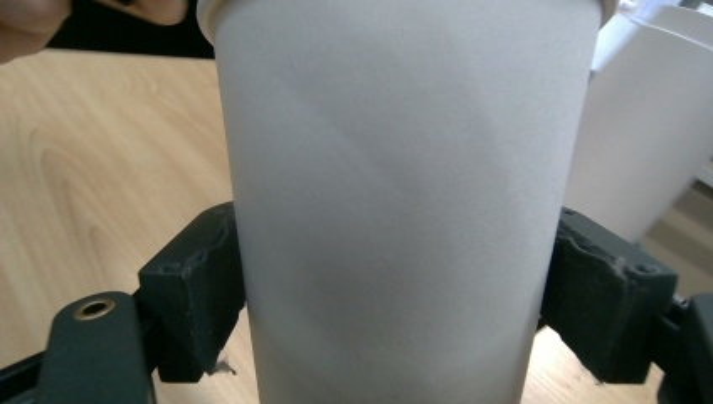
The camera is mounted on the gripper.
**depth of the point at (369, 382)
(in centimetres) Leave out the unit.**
6.6

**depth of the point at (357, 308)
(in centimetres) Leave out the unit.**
6.1

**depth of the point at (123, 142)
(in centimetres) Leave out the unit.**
31.6

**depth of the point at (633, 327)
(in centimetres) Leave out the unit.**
6.5

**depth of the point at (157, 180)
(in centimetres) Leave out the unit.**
29.4

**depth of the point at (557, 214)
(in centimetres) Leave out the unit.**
6.8

